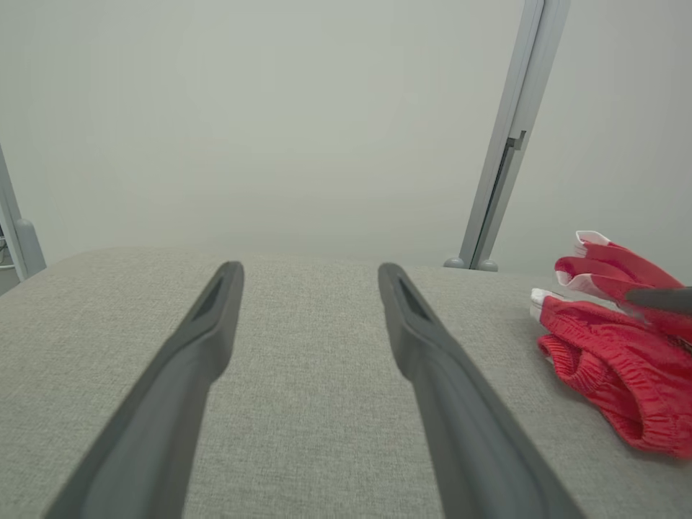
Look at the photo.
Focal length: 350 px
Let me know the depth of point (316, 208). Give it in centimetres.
Approximately 71.4 cm

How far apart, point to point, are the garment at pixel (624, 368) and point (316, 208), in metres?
Approximately 0.560 m

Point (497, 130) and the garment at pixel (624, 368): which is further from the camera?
Point (497, 130)

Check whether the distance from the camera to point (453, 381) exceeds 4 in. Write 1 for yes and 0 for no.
0

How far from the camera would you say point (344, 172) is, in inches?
Approximately 26.7 in

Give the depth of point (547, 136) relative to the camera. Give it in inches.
Approximately 25.4 in

